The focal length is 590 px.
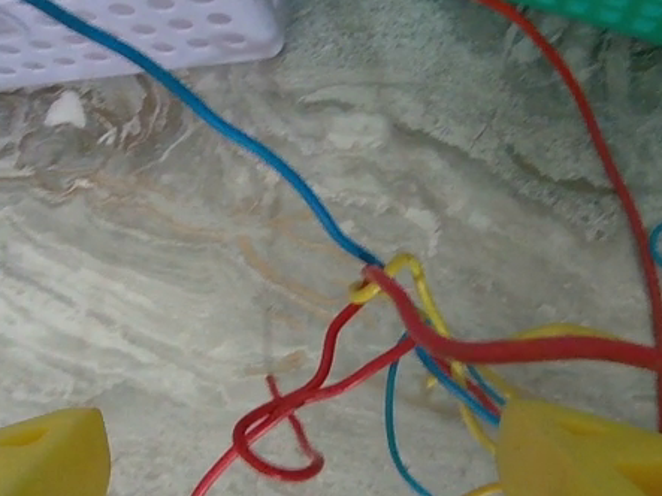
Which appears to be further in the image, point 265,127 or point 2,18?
point 265,127

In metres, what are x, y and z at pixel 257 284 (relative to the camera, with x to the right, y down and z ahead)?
(-0.028, 0.014, 0.219)

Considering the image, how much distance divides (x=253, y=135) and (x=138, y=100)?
57 millimetres

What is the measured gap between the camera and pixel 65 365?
9.03 inches

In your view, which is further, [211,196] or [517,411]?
[211,196]

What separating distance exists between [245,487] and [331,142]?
0.129 meters

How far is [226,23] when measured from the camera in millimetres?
199

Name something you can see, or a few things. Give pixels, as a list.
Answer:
- blue cable [186,96]

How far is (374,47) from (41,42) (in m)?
0.129

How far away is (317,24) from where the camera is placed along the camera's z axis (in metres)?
0.234

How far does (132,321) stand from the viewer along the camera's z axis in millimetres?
227

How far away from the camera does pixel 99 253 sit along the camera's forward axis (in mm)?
235

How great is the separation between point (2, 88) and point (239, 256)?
0.144 m

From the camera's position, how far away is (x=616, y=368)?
0.626 feet

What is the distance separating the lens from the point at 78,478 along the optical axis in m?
0.084

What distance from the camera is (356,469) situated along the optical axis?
7.91 inches

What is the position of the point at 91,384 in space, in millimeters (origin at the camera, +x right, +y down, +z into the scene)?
(-94, 53, 226)

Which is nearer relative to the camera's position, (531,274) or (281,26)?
(531,274)
